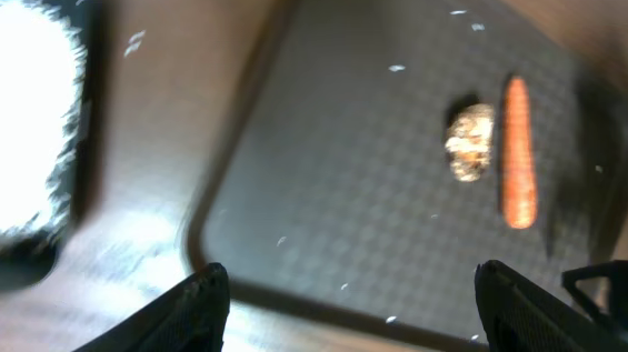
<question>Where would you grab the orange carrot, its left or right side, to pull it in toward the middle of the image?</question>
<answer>left</answer>
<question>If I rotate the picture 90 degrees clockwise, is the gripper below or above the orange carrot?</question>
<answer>above</answer>
